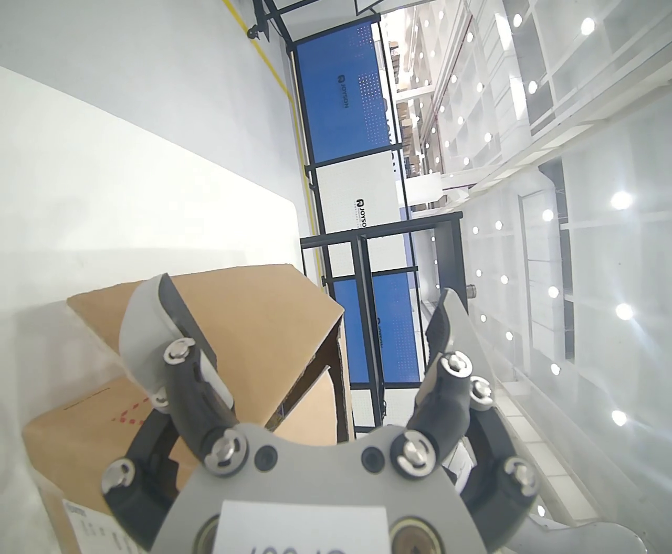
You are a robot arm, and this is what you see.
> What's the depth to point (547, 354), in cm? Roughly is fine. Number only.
448
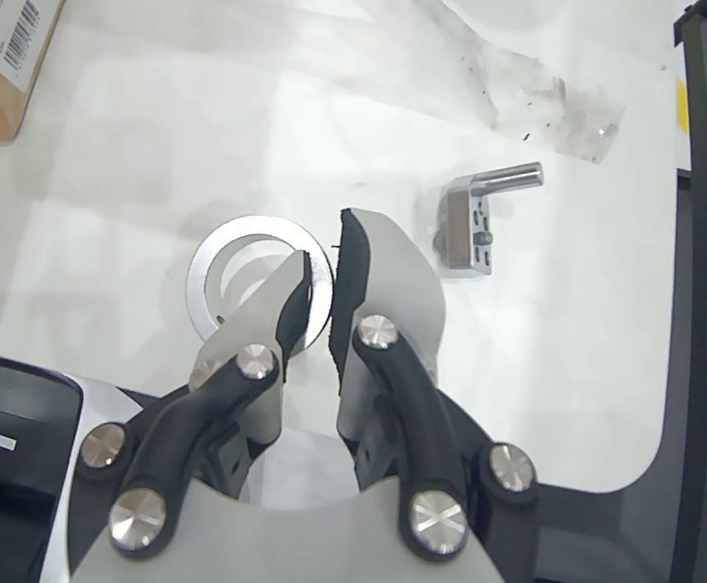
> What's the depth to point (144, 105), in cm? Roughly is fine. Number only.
17
